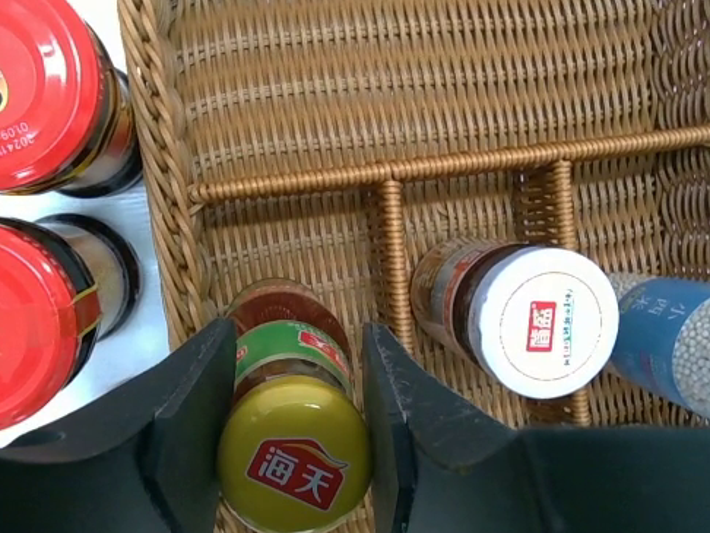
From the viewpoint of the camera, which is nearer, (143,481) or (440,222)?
(143,481)

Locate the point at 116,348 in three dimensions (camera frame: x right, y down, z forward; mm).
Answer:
(-127, 44, 297)

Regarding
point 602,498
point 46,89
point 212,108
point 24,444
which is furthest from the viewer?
point 212,108

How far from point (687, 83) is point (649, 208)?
7.0cm

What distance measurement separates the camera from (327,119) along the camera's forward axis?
0.303 m

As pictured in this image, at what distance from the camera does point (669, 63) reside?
32.3 cm

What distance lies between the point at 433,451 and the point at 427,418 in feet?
0.056

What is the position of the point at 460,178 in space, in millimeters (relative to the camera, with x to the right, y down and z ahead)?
(58, -48, 320)

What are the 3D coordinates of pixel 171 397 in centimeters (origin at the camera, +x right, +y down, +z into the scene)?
(-3.0, 2.2, 9.2)

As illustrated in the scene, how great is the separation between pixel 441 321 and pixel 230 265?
11.3cm

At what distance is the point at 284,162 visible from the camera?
30.1 cm

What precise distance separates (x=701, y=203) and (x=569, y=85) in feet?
0.312

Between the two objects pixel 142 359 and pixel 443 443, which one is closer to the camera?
pixel 443 443

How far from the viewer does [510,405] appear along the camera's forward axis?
342 mm

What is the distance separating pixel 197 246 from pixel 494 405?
0.197 meters

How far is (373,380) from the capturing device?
0.405 feet

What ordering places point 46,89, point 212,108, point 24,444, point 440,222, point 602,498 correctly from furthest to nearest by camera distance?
point 440,222, point 212,108, point 46,89, point 24,444, point 602,498

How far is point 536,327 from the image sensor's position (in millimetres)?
232

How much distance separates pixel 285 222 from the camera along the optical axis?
0.304m

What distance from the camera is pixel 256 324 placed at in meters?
0.180

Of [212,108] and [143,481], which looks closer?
[143,481]

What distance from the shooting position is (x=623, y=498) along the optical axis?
0.104 ft

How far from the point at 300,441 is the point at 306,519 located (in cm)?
1.8
